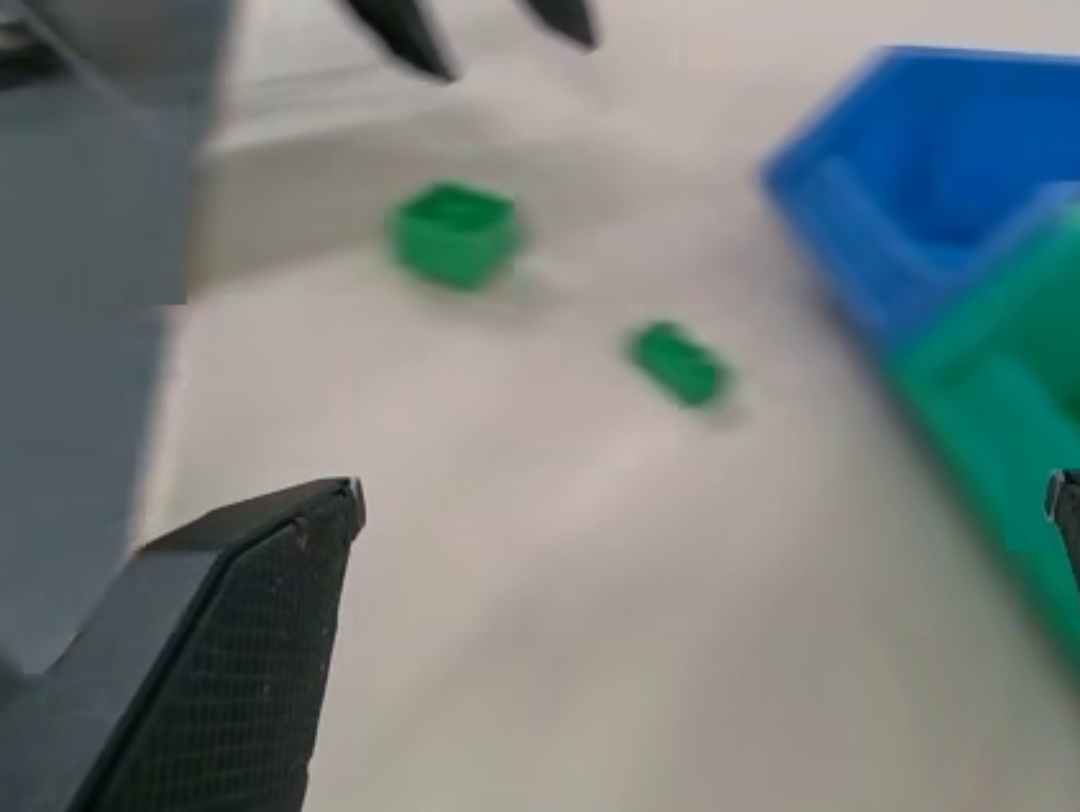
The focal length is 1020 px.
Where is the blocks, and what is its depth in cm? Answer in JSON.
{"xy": [451, 231], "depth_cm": 32.5}
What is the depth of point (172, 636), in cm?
6.6
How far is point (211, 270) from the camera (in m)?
0.345
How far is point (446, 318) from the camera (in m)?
0.339
